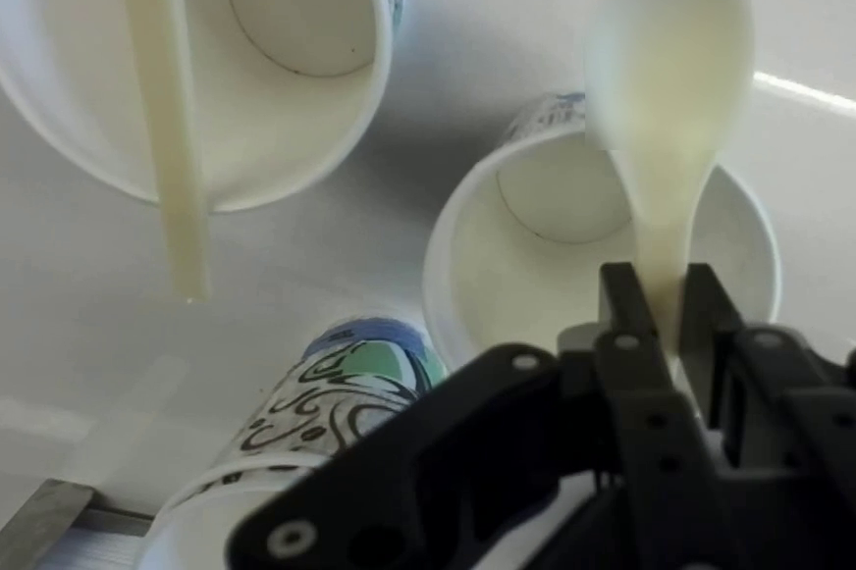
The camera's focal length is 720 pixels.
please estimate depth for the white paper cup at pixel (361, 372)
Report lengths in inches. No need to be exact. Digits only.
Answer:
10
